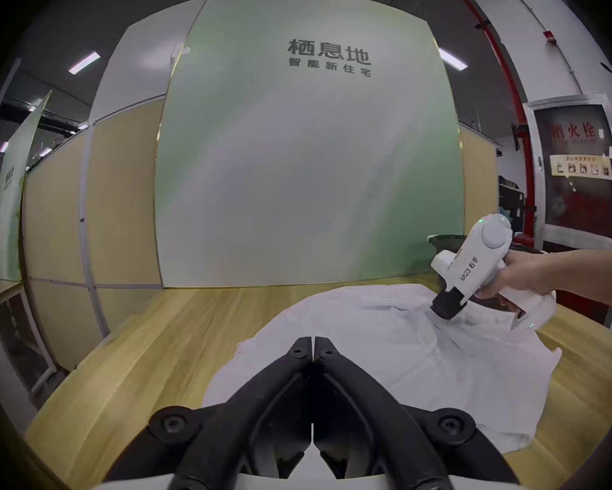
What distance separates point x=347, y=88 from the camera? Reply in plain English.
Point x=347, y=88 is at a depth of 54.6 centimetres.
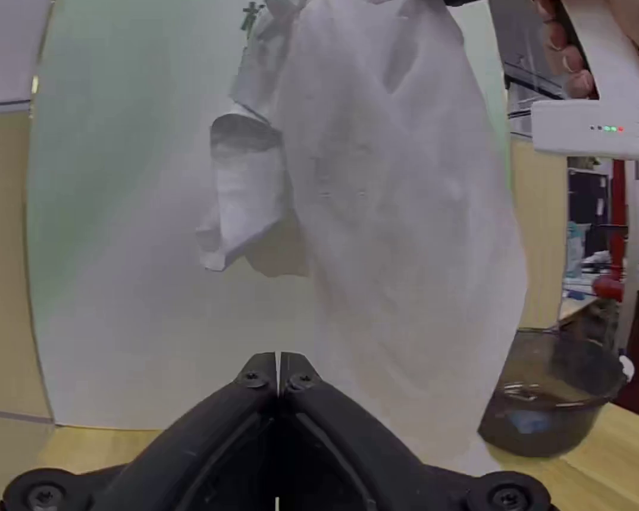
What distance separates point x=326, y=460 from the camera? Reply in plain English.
Point x=326, y=460 is at a depth of 7.2 centimetres.
